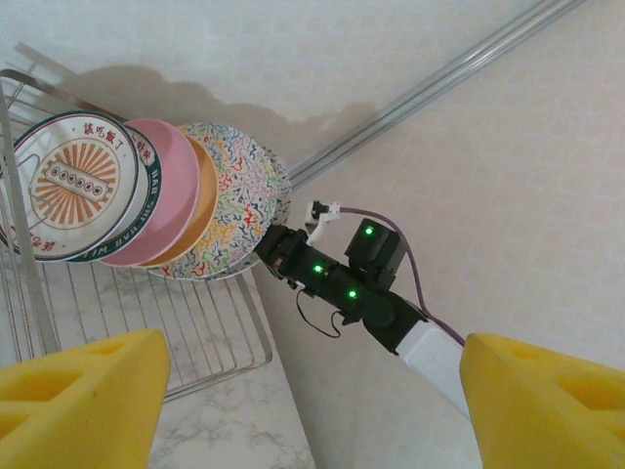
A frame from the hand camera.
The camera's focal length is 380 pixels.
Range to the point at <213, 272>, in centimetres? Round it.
54 centimetres.

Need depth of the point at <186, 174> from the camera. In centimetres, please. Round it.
48 centimetres.

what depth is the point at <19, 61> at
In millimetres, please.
476 millimetres.

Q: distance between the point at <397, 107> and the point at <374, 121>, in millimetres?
57 millimetres.

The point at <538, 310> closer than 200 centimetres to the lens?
Yes.

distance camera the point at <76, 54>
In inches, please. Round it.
19 inches.

